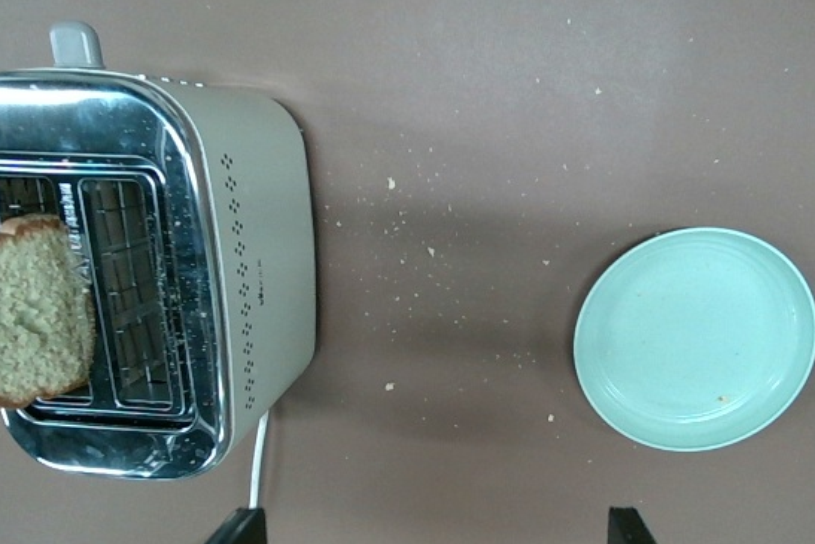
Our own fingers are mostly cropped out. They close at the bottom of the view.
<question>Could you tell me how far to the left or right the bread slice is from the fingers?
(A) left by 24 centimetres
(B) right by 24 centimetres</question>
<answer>A</answer>
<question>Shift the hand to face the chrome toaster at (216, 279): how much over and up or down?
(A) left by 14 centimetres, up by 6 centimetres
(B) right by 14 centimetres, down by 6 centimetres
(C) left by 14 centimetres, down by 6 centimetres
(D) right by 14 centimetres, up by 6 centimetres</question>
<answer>A</answer>
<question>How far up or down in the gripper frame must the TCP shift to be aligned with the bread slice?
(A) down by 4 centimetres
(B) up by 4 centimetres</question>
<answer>B</answer>
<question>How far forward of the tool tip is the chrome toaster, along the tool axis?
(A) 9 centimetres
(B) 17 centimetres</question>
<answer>B</answer>
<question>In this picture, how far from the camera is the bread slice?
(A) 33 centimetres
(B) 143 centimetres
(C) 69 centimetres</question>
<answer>A</answer>
